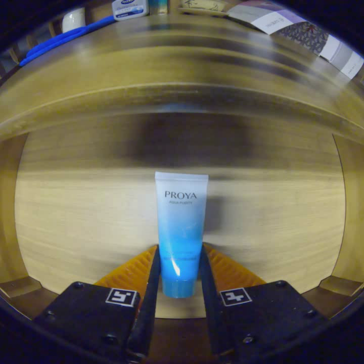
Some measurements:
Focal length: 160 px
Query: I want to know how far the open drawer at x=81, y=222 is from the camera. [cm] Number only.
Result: 13.2
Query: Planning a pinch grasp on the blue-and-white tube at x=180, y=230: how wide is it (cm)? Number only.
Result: 3.2
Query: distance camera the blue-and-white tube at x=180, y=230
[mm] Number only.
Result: 107
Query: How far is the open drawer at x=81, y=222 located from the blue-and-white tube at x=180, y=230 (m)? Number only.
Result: 0.100
